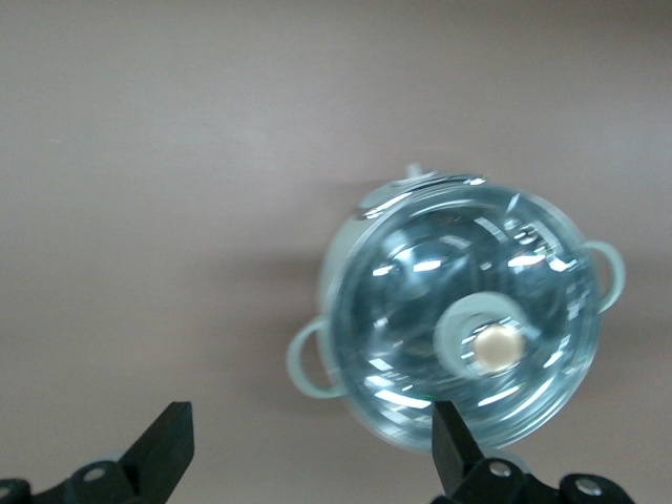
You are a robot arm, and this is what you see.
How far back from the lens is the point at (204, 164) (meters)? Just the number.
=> 0.435
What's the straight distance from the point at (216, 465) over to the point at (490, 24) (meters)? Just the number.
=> 0.596
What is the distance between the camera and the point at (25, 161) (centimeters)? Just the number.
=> 42.0
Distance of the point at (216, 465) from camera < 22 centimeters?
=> no
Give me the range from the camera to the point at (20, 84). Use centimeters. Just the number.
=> 40.9
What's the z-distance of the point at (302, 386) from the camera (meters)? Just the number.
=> 0.361
